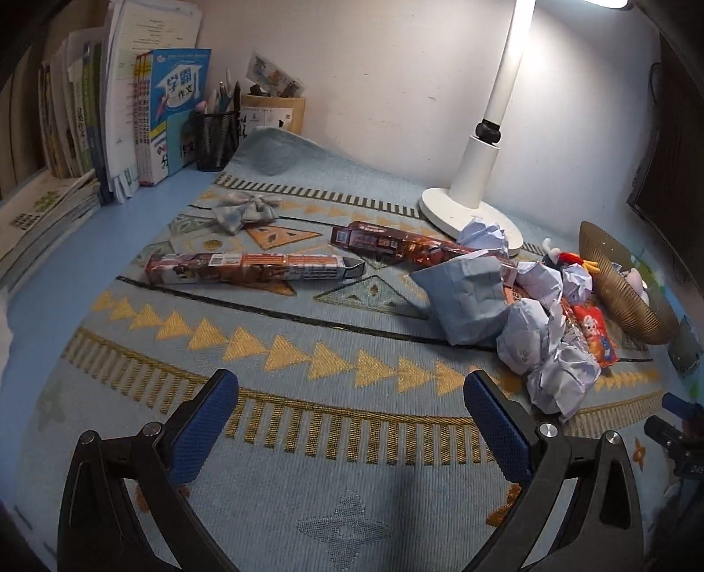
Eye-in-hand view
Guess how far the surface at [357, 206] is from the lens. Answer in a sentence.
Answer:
The surface at [357, 206] is at a depth of 31.8 centimeters.
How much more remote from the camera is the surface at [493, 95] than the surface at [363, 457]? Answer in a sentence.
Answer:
Along the optical axis, the surface at [493, 95] lies beyond the surface at [363, 457] by 12.3 centimeters.
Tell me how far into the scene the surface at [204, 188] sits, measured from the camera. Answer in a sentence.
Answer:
The z-distance from the camera to the surface at [204, 188] is 30.6 centimeters.
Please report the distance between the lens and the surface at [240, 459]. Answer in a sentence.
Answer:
Looking through the camera, the surface at [240, 459] is about 10.9 centimeters away.
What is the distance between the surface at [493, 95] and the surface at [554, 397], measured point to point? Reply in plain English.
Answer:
Straight-line distance, the surface at [493, 95] to the surface at [554, 397]: 35.0 centimeters.
